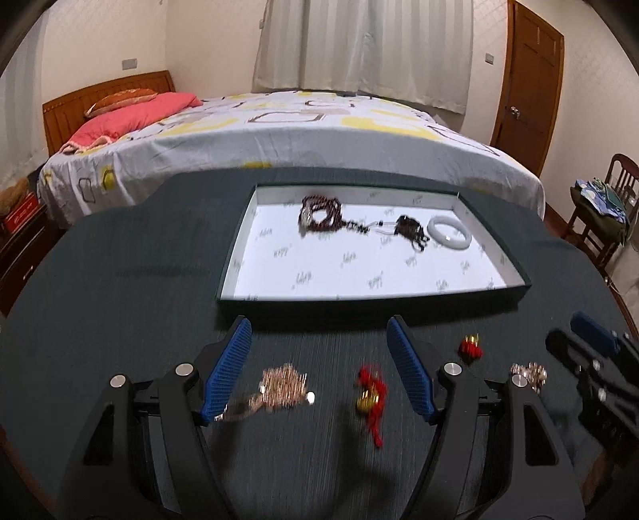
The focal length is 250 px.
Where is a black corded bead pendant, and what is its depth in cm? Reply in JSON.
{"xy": [409, 232], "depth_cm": 30.9}
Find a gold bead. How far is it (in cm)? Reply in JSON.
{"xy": [372, 394], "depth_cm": 15.0}
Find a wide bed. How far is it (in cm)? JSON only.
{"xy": [320, 136], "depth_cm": 51.4}
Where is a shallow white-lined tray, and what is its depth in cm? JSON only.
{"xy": [240, 256], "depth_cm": 25.8}
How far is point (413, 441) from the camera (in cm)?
13.1
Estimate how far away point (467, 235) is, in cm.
31.3
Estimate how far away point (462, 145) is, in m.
0.514
